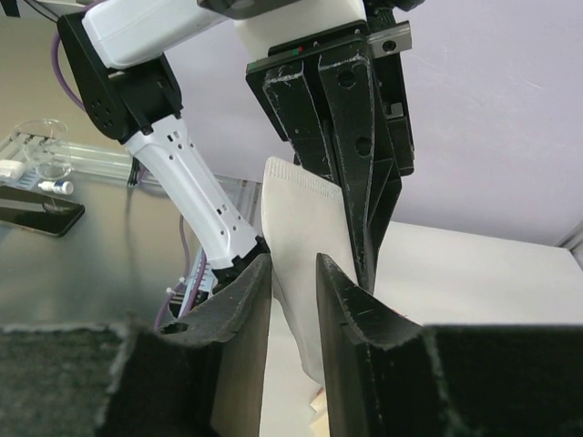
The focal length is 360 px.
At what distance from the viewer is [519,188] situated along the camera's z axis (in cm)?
76.5

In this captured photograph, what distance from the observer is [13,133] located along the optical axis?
73.4 cm

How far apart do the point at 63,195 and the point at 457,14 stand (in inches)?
29.42

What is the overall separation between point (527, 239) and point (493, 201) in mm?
176

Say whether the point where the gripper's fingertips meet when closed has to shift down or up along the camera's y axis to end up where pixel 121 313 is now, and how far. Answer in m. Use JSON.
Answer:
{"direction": "down", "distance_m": 0.124}

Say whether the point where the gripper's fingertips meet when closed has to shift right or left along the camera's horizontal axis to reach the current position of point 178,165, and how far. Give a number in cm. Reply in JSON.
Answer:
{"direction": "left", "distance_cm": 13.7}

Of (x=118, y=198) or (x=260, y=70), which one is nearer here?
(x=260, y=70)

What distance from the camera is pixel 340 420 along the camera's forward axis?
0.080 metres

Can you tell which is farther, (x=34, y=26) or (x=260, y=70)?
(x=34, y=26)

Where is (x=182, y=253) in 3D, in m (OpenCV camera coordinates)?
(-0.200, 0.058, 0.631)

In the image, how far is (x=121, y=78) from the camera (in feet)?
1.212

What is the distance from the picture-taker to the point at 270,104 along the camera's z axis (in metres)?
0.173

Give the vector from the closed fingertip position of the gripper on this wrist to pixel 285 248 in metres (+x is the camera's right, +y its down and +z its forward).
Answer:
(-0.003, -0.005, 0.005)

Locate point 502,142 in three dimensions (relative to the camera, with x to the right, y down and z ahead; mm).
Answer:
(405, -153, 692)

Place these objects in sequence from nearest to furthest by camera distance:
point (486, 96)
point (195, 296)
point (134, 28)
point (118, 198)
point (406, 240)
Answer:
1. point (134, 28)
2. point (195, 296)
3. point (486, 96)
4. point (118, 198)
5. point (406, 240)

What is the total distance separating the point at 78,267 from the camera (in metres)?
0.572

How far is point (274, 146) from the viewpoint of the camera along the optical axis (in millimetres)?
728

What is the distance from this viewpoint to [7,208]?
2.020 ft

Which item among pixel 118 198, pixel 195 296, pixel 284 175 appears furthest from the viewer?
pixel 118 198

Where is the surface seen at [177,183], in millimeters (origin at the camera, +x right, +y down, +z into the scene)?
(-142, -44, 426)

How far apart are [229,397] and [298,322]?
99 millimetres

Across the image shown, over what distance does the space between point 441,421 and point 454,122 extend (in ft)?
2.384

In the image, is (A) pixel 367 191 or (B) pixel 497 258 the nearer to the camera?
(A) pixel 367 191

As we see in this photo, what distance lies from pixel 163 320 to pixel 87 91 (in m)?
0.333

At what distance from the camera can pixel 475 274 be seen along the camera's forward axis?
72.6cm

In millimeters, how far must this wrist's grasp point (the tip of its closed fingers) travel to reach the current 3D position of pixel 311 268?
19

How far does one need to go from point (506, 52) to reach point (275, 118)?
0.571 m
